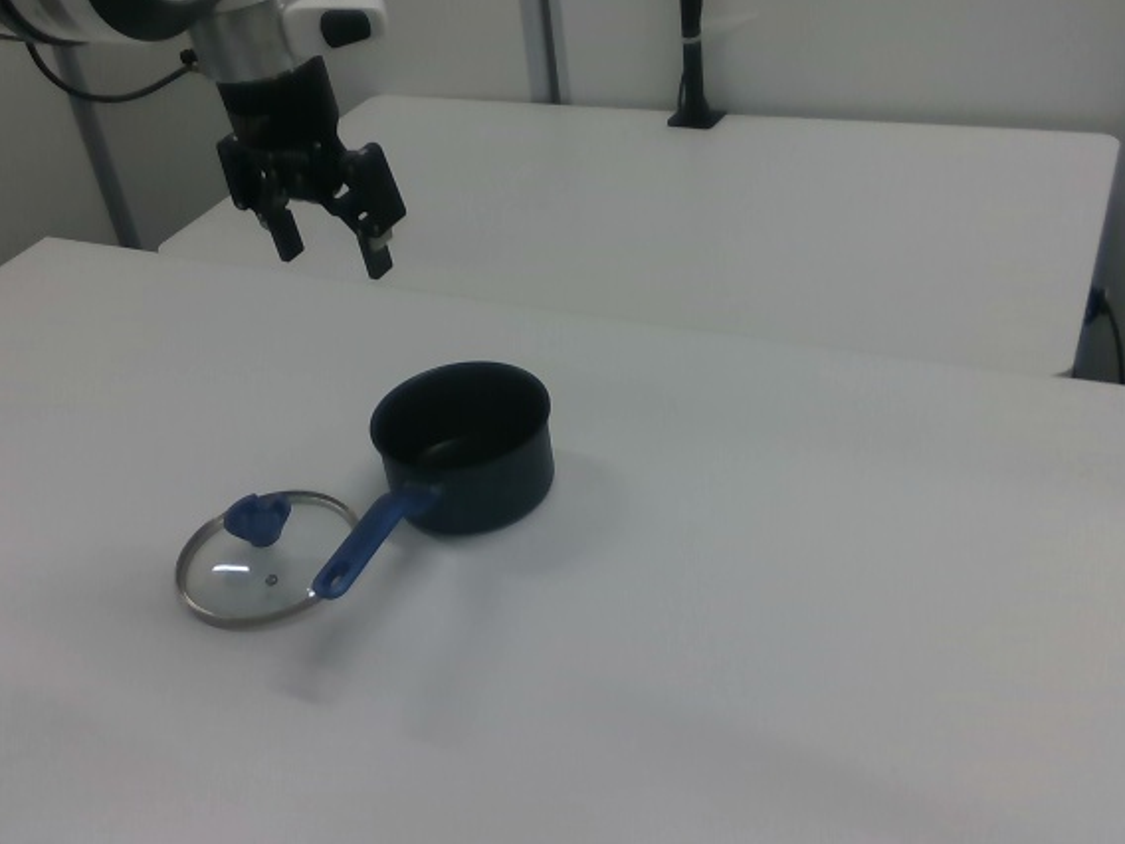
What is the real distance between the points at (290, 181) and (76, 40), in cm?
19.0
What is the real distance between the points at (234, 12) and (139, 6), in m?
0.09
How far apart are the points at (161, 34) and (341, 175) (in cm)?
18.8
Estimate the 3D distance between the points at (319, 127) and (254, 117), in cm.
4.5
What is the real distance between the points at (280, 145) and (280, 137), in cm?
0.6
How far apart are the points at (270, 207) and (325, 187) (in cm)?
6.4
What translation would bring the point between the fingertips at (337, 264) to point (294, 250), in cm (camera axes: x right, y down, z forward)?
-3.7, -1.3, 2.1
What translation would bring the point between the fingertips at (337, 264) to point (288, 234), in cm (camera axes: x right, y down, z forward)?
-4.0, -2.4, 1.2
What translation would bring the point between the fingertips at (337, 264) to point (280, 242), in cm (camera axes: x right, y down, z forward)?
-4.5, -1.7, 0.7
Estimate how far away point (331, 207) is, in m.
0.86
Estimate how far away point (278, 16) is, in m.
0.78
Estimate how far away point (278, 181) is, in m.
0.87
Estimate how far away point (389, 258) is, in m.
0.89
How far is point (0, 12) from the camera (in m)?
0.72
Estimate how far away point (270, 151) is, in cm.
82.8
